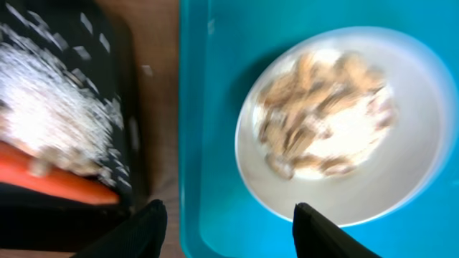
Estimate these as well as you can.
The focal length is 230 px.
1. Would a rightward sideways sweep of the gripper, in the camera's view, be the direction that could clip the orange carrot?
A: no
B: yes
A
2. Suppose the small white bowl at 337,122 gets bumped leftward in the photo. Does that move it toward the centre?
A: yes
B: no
A
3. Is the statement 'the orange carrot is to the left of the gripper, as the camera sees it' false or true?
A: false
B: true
B
